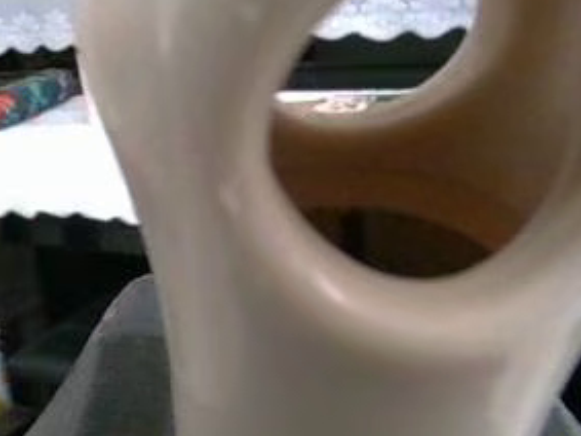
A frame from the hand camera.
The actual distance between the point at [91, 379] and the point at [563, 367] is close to 1.5 in.
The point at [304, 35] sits 2.1 in from the camera.
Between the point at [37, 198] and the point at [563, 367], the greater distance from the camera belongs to the point at [37, 198].
